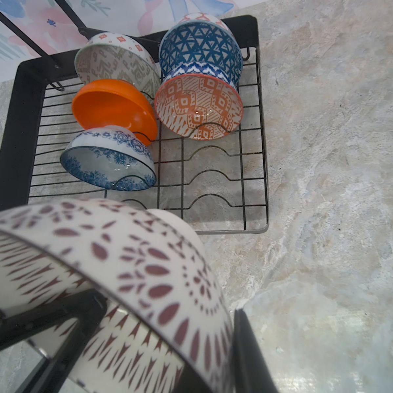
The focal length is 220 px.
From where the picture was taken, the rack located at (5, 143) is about 34 cm away.
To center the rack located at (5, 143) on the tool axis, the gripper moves 34 cm to the left and 0 cm up.
